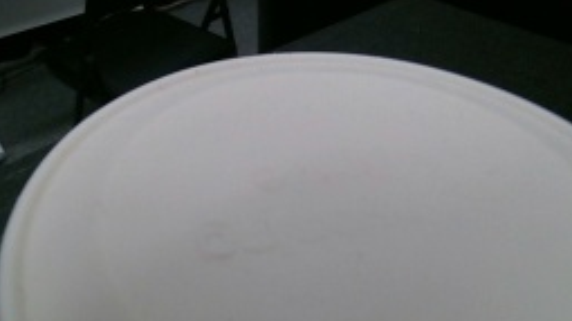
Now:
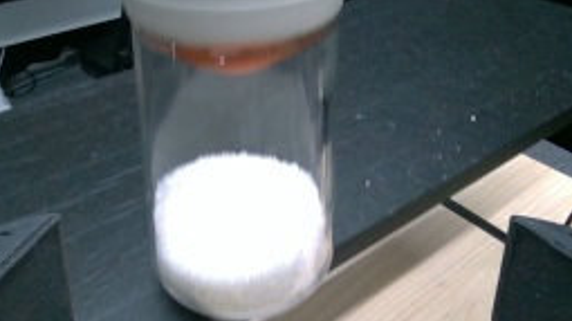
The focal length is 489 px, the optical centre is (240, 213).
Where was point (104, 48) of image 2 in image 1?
[71, 50]
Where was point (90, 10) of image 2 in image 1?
[58, 5]
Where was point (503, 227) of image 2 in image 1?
hidden
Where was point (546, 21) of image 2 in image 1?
[523, 57]
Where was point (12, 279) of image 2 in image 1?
on the gripper
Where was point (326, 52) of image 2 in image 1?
moved
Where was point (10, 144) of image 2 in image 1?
out of view
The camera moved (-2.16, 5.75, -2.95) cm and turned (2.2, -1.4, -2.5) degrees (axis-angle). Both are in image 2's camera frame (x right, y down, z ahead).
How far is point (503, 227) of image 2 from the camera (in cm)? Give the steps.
Match in image 1: hidden, so can't triangulate
Estimated depth ≈ 50.6 cm
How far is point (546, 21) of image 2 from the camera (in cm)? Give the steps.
Match in image 1: (523, 57)
Lens distortion: small
With the camera's turn undone = (523, 57) rotated by (-2.2, 1.4, 2.5) degrees = (542, 88)
Parallax in y = 88 - 21 = 67 px
Pixels from centre = 88 - 213 = -125 px
Depth = (focal length * move down - pixels from centre * move ahead) / parallax = (489 * 5.75 - (-125) * (-2.95)) / 67 = (2811.75 - 368.75) / 67 = 2443 / 67 = 36.5 cm
